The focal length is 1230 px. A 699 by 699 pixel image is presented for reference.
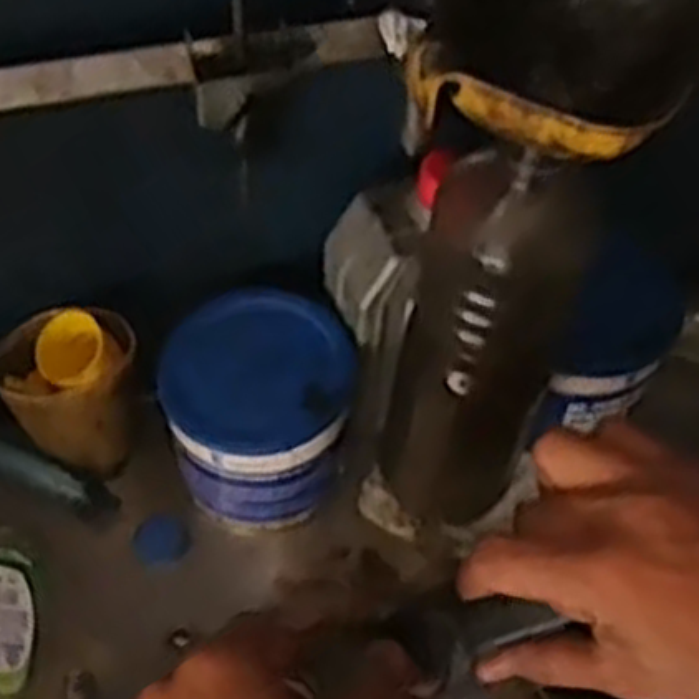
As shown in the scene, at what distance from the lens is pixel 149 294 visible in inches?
27.62

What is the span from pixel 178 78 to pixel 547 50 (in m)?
0.16

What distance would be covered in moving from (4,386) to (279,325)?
0.16 m

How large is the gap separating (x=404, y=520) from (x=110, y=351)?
19.4 centimetres

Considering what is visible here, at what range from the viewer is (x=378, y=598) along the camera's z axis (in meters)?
0.69

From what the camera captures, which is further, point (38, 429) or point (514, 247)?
point (38, 429)

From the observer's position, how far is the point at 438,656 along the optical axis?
20.32 inches

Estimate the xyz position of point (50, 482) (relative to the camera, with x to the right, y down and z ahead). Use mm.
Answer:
(-176, 78, 709)

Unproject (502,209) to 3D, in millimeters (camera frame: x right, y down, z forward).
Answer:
(66, -59, 563)

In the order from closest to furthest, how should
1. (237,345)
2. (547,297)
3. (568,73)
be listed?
1. (568,73)
2. (547,297)
3. (237,345)

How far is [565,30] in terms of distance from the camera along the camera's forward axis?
20.24 inches

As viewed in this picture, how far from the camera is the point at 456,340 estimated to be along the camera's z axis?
1.933ft

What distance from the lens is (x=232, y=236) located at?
68.9 cm

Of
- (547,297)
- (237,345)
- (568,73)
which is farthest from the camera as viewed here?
(237,345)

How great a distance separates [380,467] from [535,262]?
0.633 feet

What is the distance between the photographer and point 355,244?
25.81 inches

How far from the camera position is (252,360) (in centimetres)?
66.2

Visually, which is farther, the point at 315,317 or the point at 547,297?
the point at 315,317

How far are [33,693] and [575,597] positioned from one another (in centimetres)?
33.7

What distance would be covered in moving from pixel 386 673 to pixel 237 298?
0.930 ft

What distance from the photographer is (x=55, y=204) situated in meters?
0.67

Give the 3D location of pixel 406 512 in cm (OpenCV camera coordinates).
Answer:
(3.3, 9.4, 70.6)
